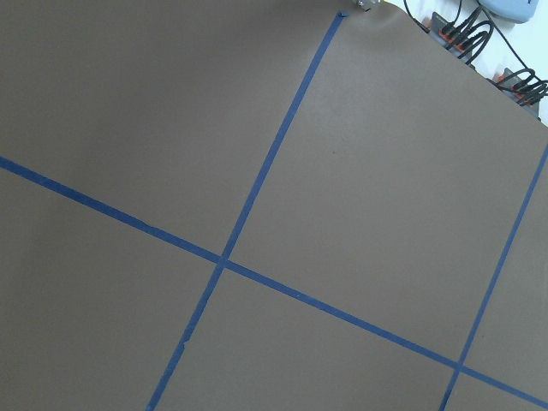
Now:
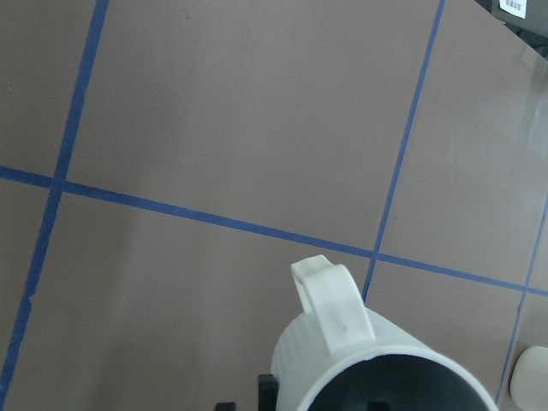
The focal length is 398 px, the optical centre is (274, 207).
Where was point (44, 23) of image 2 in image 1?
[240, 150]
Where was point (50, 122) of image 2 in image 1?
[228, 216]
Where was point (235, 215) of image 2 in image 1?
[343, 307]
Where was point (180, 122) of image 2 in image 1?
[314, 228]
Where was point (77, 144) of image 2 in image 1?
[241, 234]
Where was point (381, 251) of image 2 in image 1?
[465, 364]
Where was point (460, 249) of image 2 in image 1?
[545, 378]
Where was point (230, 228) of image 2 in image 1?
[337, 317]
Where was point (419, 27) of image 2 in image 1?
[523, 171]
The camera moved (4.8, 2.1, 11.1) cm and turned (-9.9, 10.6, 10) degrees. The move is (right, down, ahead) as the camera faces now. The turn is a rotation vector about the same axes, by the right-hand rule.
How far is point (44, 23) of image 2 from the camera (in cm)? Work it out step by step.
Same point in image 1: (240, 150)
Lens distortion: small
Corrected for the turn = (240, 150) rotated by (9.9, -10.6, -10) degrees = (144, 88)
Disparity in x = 144 − 44 = 100 px
Pixels from centre = 144 − 274 = -130 px
Depth = (focal length × move right − pixels from centre × move ahead) ÷ disparity = (398 × 4.8 − (-130) × 11.1) ÷ 100 = (1910.4 − (-1443)) ÷ 100 = 3353.4 ÷ 100 = 33.5 cm
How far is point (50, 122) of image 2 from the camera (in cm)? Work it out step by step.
Same point in image 1: (228, 216)
Lens distortion: small
Corrected for the turn = (228, 216) rotated by (9.9, -10.6, -10) degrees = (146, 161)
Disparity in x = 146 − 50 = 96 px
Pixels from centre = 146 − 274 = -128 px
Depth = (focal length × move right − pixels from centre × move ahead) ÷ disparity = (398 × 4.8 − (-128) × 11.1) ÷ 96 = (1910.4 − (-1420.8)) ÷ 96 = 3331.2 ÷ 96 = 34.7 cm
